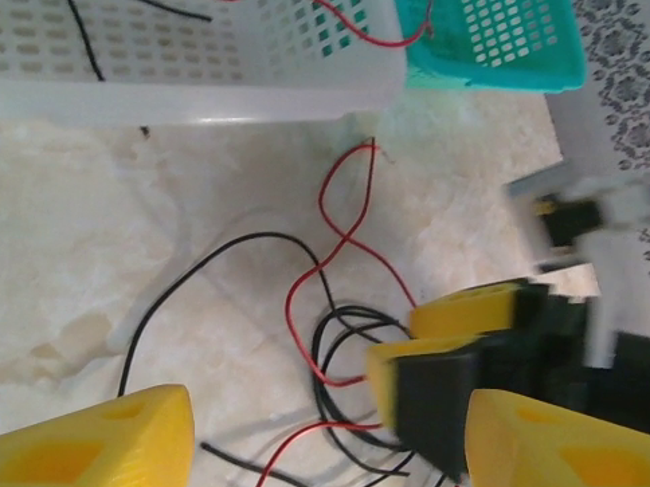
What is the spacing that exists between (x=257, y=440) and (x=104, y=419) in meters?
0.267

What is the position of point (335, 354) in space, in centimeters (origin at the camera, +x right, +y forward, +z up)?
(0.7, 37.7, -7.8)

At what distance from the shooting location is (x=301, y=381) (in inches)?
13.98

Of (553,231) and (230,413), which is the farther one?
(230,413)

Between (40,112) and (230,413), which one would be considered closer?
(40,112)

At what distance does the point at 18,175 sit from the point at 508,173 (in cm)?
46.3

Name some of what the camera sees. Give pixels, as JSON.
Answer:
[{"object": "cables", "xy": [328, 352]}]

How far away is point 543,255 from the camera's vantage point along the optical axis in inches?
8.14

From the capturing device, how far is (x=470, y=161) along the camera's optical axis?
20.56 inches

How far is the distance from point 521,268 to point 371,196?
219mm

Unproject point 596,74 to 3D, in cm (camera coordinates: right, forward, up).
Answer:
(34.9, 66.4, 21.7)

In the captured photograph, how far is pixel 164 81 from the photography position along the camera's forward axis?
31.8 cm

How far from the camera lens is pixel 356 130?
0.427 metres

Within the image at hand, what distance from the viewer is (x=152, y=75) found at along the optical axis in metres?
0.314

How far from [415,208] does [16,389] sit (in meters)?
0.320

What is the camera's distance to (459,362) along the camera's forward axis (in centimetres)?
20.7

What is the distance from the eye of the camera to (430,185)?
47.6 centimetres

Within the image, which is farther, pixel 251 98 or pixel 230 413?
pixel 230 413
